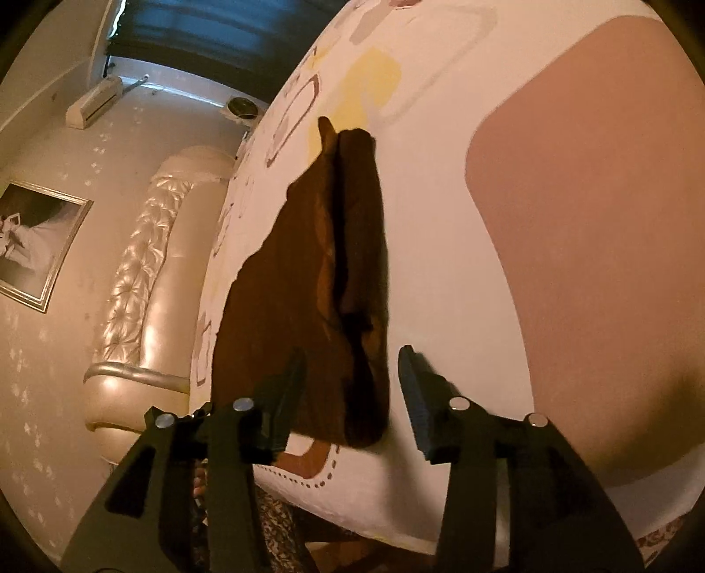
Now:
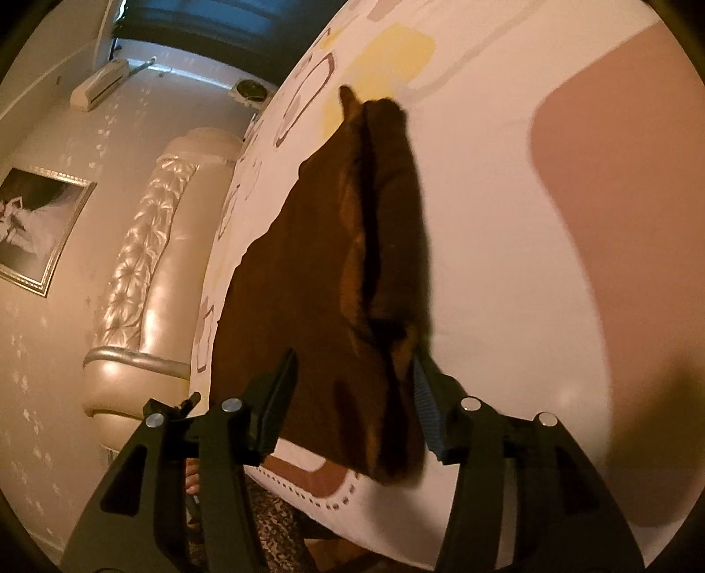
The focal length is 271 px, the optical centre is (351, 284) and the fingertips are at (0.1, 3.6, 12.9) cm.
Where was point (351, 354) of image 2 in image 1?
[326, 344]
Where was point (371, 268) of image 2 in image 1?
[340, 274]
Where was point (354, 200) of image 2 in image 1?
[327, 220]
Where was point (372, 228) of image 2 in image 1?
[341, 243]
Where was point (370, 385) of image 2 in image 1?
[341, 367]
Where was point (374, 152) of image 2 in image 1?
[345, 178]
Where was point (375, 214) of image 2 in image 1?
[343, 232]
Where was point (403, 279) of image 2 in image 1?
[367, 282]
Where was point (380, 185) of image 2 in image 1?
[349, 205]
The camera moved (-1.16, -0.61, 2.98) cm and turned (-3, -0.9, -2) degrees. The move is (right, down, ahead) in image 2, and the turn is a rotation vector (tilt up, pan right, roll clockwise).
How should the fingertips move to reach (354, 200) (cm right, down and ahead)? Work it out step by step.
Match in image 1: (327, 220)
Lens distortion: too large to triangulate
Estimated depth ≈ 13.6 cm
Right of the camera ≈ 0.1 cm
Down from the camera ≈ -4.4 cm
Offset = (right, down, depth) - fingertips = (0.1, -4.4, 13.6) - (0.1, 3.6, 12.9) = (0.0, -8.0, 0.7) cm
Between the fingers? no
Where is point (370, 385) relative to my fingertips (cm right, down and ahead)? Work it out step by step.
Match in image 1: (341, 367)
Lens distortion: small
With the camera's turn undone = (341, 367) rotated by (3, 0.9, 2) degrees = (343, 351)
Shift in y = 351 - 385 = -34 px
Pixels from centre = 351 - 284 = 67 px
Depth = (focal length × move down - pixels from centre × move ahead) / shift = (271 × (-0.61) - 67 × 2.98) / (-34) = (-165.31 - 199.66) / (-34) = -364.97 / (-34) = 10.7 cm
Right of the camera ≈ 0.8 cm
Down from the camera ≈ 4.2 cm
Offset = (right, down, depth) - fingertips = (0.8, 4.2, 10.7) - (0.1, 3.6, 12.9) = (0.7, 0.6, -2.2) cm
Between the fingers? yes
